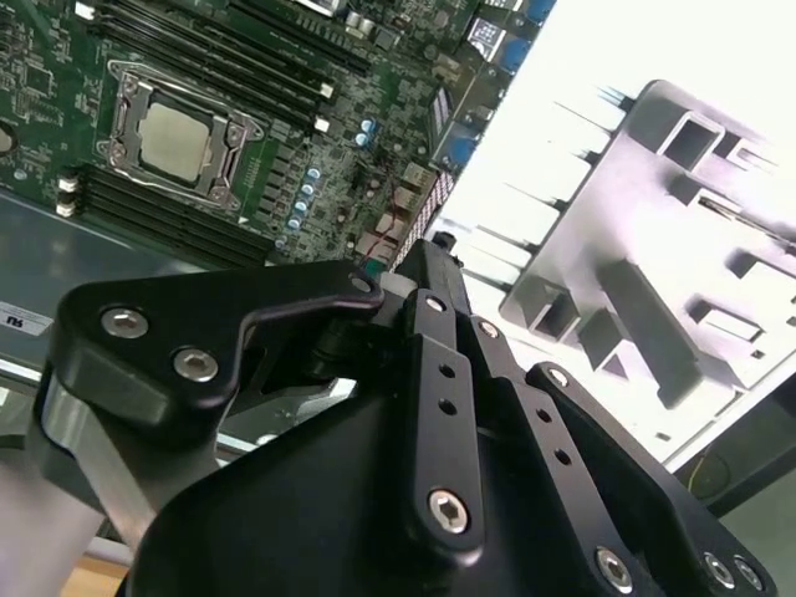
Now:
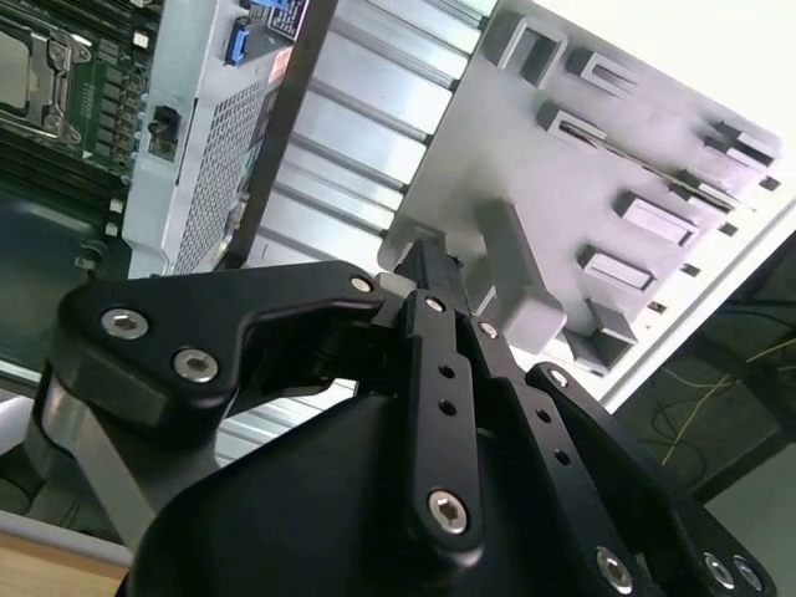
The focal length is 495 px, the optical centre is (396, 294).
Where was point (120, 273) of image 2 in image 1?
hidden
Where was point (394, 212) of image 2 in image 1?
[521, 269]
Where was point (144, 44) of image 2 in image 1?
[325, 128]
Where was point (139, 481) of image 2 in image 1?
on the gripper
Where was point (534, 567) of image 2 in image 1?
on the gripper
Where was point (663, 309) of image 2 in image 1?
[762, 355]
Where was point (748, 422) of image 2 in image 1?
[773, 433]
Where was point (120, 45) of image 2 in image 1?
[292, 125]
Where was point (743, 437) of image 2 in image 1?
[768, 447]
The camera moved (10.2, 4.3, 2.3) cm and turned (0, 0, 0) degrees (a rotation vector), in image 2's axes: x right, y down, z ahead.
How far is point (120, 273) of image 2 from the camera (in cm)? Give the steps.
Match in image 1: hidden, so can't triangulate
Depth by eye: about 34.1 cm
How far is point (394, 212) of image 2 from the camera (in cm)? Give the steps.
Match in image 1: (521, 269)
Lens distortion: small
With the camera's turn undone = (521, 269) rotated by (0, 0, 0) degrees = (521, 269)
Disparity in x = 521 - 394 = 127 px
Pixels from centre = 521 - 396 = 125 px
Depth = (focal length * move right - pixels from centre * move ahead) / disparity = (495 * 10.2 - 125 * 2.3) / 127 = (5049 - 287.5) / 127 = 4761.5 / 127 = 37.5 cm
